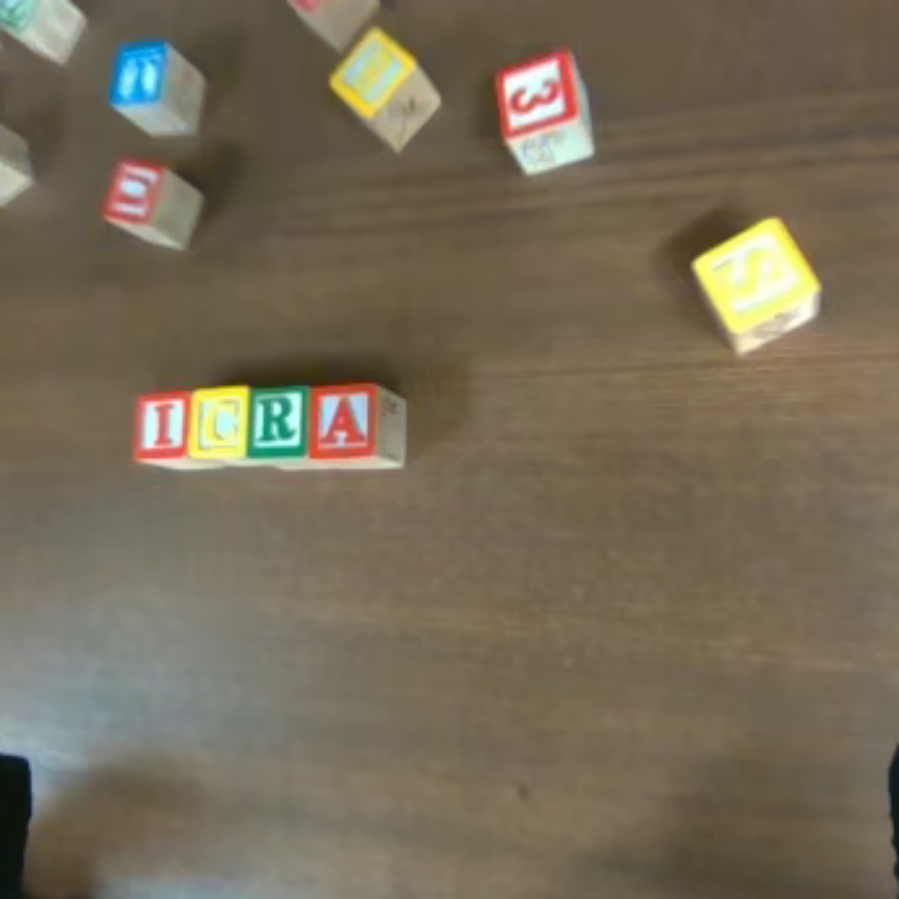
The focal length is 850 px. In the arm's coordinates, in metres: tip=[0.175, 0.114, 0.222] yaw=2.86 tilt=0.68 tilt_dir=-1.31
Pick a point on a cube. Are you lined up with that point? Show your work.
Cube: pixel (545, 134)
Where the gripper would land if lowered straight down: (666, 649)
Error right in the image ≈ -0.035 m
Error up in the image ≈ 0.197 m
Image right, in the arm's axes = (cos(yaw), sin(yaw)) = (cos(2.86), sin(2.86)) = (-0.961, 0.278)
Image up, in the arm's axes = (-sin(yaw), cos(yaw)) = (-0.278, -0.961)
Move = error right × image right + error up × image up = -0.035 × (-0.961, 0.278) + 0.197 × (-0.278, -0.961) = (-0.021, -0.199) m
Target = tip + move = (0.175, 0.114) + (-0.021, -0.199) = (0.154, -0.085) m
Distance to move = √((-0.021)² + (-0.199)²) = 0.200 m
Lined up (within 0.02 m)? 0.200 ≥ 0.02, so no
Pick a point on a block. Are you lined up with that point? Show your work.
Block: pixel (762, 287)
Where the gripper would land if lowered straight down: (666, 649)
Error right in the image ≈ 0.039 m
Error up in the image ≈ 0.123 m
Image right, in the arm's axes = (cos(yaw), sin(yaw)) = (cos(2.86), sin(2.86)) = (-0.961, 0.278)
Image up, in the arm's axes = (-sin(yaw), cos(yaw)) = (-0.278, -0.961)
Move = error right × image right + error up × image up = 0.039 × (-0.961, 0.278) + 0.123 × (-0.278, -0.961) = (-0.072, -0.107) m
Target = tip + move = (0.175, 0.114) + (-0.072, -0.107) = (0.103, 0.007) m
Distance to move = √((-0.072)² + (-0.107)²) = 0.129 m
Lined up (within 0.02 m)? 0.129 ≥ 0.02, so no
